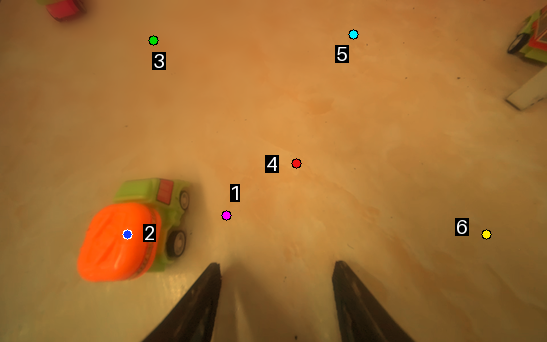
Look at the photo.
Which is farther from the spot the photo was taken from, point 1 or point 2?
point 1
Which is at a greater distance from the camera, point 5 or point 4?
point 5
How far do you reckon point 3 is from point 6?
292 mm
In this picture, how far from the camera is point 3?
190 mm
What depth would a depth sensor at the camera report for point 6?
102 mm
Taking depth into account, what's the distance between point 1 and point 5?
183 mm
